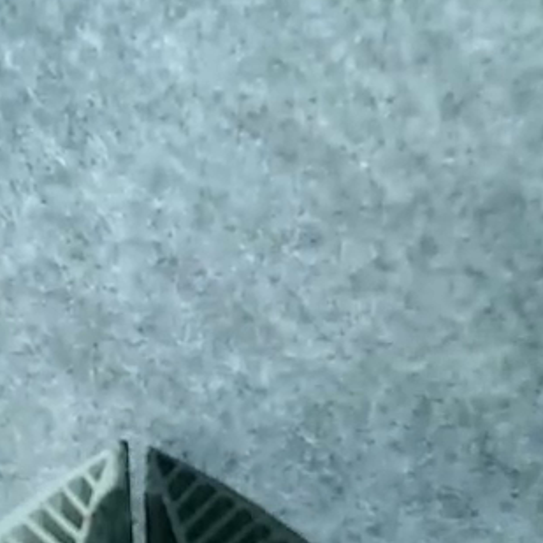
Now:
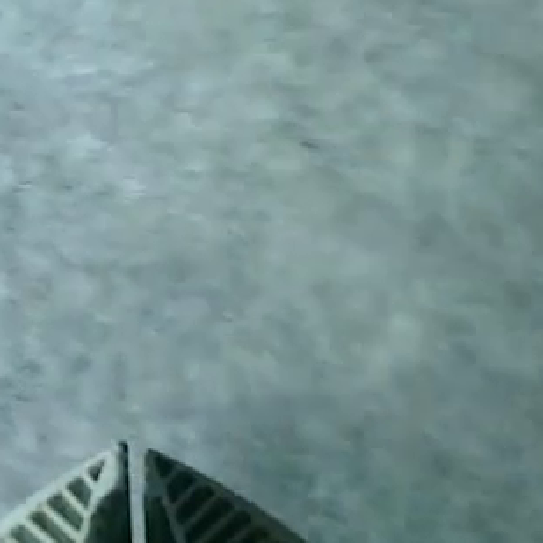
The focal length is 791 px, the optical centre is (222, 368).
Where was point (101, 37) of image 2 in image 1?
out of view
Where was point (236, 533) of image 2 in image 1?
on the gripper
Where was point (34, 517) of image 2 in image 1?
on the gripper
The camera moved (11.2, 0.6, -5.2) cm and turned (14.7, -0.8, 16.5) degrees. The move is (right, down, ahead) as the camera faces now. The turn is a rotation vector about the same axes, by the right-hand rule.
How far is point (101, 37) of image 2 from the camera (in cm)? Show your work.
Match in image 1: out of view, so can't triangulate
Depth by eye ≈ 18.3 cm
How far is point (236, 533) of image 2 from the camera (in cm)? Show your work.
Match in image 1: it moves with the camera, so can't triangulate
Depth by eye ≈ 10.7 cm
